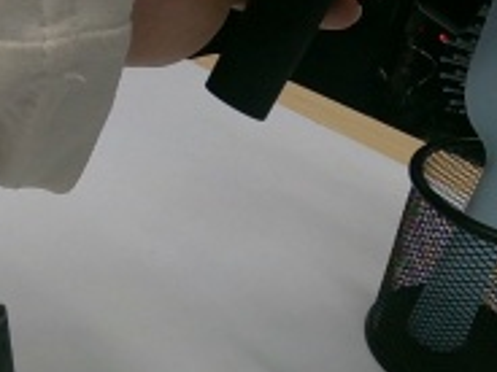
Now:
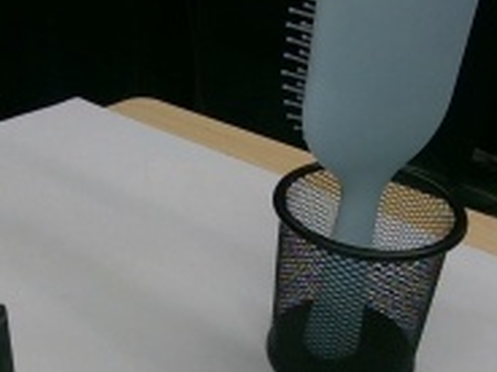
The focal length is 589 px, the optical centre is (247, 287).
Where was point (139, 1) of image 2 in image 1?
out of view
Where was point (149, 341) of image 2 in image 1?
[237, 308]
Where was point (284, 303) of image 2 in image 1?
[395, 282]
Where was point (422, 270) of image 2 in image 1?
out of view
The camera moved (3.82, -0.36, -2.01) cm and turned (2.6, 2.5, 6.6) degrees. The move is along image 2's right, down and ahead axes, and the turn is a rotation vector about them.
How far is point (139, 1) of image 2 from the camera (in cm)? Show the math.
In image 1: out of view, so can't triangulate
Depth by eye ≈ 137.7 cm
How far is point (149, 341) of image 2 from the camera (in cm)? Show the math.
In image 1: (237, 308)
Lens distortion: small
Without the rotation = (237, 308) rotated by (-2.6, -2.5, -6.6) degrees = (215, 337)
Shift in x = 215 − 149 = 66 px
Pixels from centre = 215 − 247 = -32 px
Depth = (focal length × move right − pixels from centre × move ahead) / shift = (589 × 3.82 − (-32) × (-2.01)) / 66 = (2249.98 − 64.32) / 66 = 2185.66 / 66 = 33.1 cm
